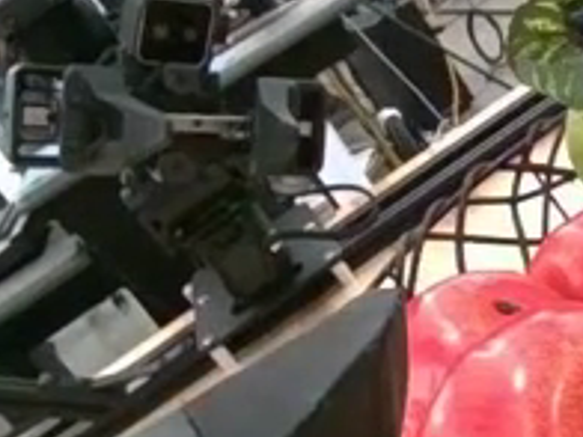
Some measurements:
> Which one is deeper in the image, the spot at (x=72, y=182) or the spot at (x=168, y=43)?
My answer is the spot at (x=72, y=182).
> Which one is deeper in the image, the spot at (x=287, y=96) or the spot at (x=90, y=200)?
My answer is the spot at (x=90, y=200).
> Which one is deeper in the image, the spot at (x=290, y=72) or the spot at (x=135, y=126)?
My answer is the spot at (x=290, y=72).
